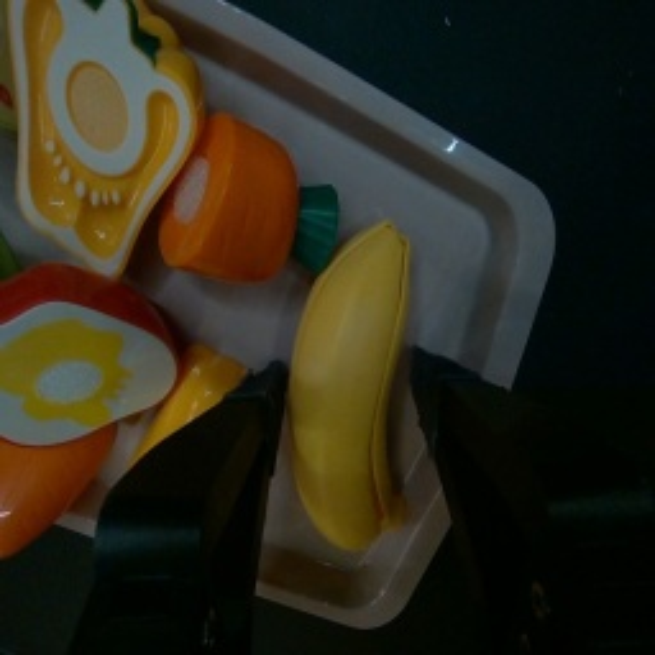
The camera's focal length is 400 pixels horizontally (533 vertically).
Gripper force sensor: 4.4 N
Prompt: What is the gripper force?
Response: The gripper force is 4.4 N.

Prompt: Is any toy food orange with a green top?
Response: Yes, there is an orange toy food piece with a green top.

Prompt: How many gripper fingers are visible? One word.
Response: Two

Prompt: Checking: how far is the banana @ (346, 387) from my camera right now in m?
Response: Roughly 0.131 m.

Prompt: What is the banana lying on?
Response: The banana is lying on a pale tray.

